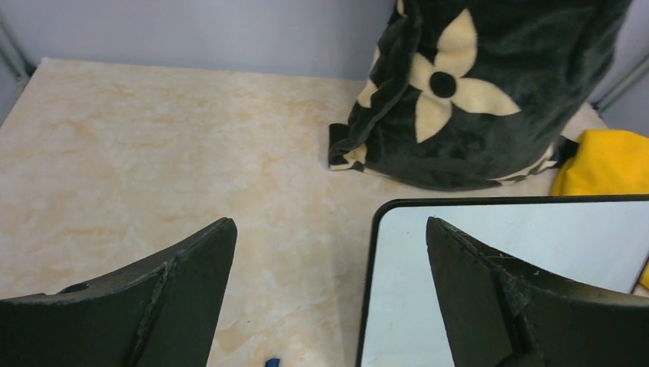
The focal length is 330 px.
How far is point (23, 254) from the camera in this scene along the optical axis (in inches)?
14.40

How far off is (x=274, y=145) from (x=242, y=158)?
0.06m

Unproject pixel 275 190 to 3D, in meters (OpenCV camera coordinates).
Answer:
(-0.077, 0.010, 0.473)

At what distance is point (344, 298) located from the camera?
402mm

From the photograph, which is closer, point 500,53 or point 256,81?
point 500,53

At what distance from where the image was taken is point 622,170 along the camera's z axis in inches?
21.83

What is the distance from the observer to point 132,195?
429 millimetres

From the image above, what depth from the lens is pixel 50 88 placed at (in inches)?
20.10

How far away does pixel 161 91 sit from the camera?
0.55m

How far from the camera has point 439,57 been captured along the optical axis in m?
0.38

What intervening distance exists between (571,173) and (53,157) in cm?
79.4

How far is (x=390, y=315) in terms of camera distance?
297mm

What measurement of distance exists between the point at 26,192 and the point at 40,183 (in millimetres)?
17

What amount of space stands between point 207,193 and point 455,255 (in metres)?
0.40

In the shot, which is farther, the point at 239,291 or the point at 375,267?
the point at 239,291

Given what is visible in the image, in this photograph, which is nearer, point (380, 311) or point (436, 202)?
point (436, 202)

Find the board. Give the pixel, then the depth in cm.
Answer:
(551, 238), 29.7 cm

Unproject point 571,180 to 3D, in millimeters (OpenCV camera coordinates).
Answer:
(404, -6, 547)
